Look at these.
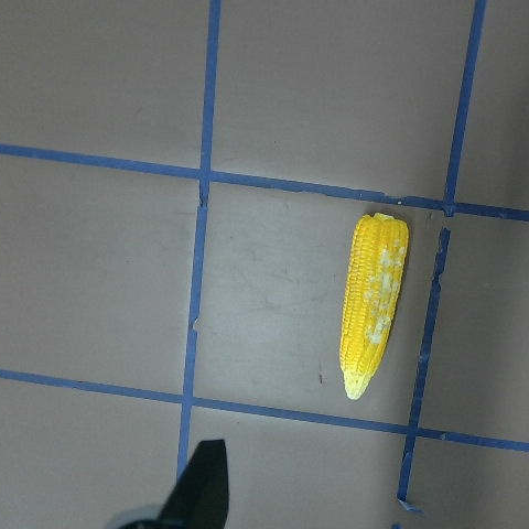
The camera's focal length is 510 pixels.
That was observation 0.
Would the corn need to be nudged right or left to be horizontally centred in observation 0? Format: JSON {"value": "left"}
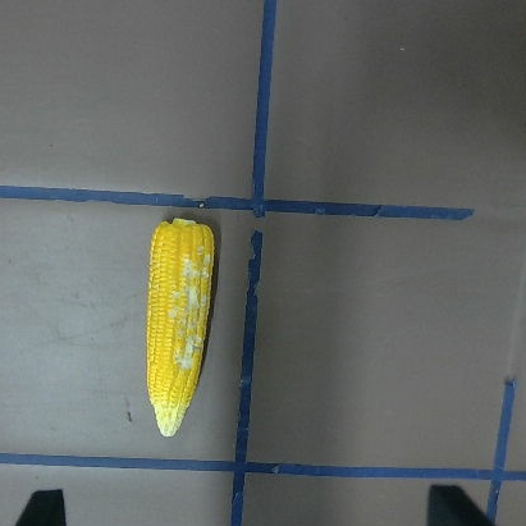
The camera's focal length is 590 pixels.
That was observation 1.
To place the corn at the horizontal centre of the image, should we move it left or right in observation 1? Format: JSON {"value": "right"}
